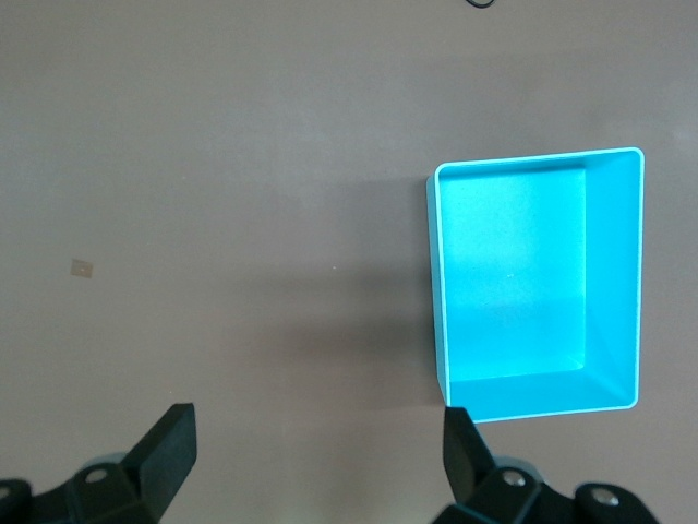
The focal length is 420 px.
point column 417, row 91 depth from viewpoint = 562 millimeters.
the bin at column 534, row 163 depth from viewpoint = 522 millimeters.
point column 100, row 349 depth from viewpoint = 607 millimeters.
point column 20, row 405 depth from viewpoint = 617 millimeters.
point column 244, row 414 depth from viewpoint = 625 millimeters.
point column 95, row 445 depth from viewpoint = 628 millimeters.
